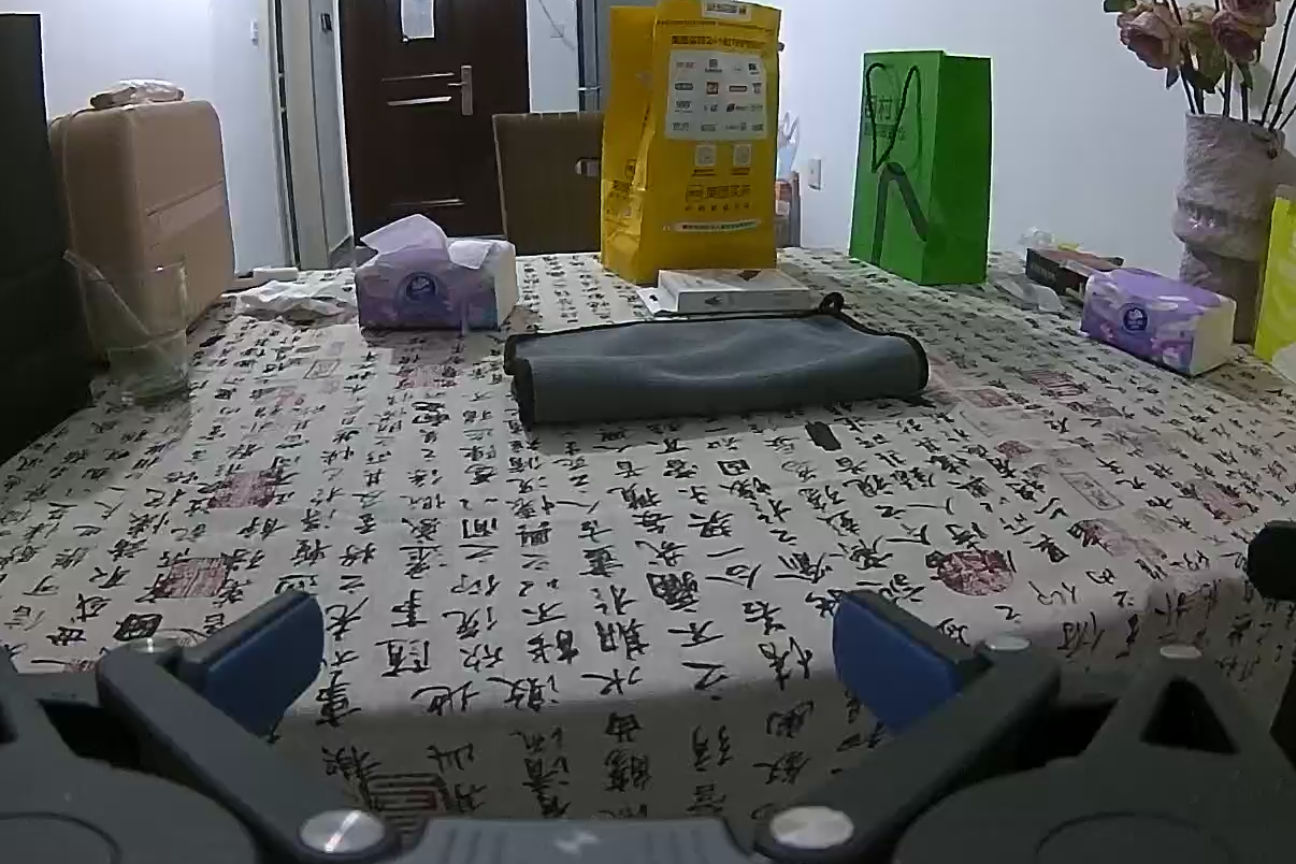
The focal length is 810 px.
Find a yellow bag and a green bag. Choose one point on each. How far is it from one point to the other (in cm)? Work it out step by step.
Yellow bag: at (689, 123), depth ≈ 78.4 cm
Green bag: at (921, 186), depth ≈ 83.5 cm
Gap across the image ≈ 28.0 cm
Depth gap = 83.5 − 78.4 = 5.1 cm
Distance = √(gap across the image² + depth gap²) = √(28.0² + 5.1²) = 28.5 cm
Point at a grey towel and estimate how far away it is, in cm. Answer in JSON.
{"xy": [706, 365], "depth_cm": 56.0}
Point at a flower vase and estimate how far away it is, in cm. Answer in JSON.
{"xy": [1226, 190], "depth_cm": 61.4}
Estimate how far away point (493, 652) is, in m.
0.312
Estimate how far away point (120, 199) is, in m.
0.586
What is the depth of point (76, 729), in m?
0.077
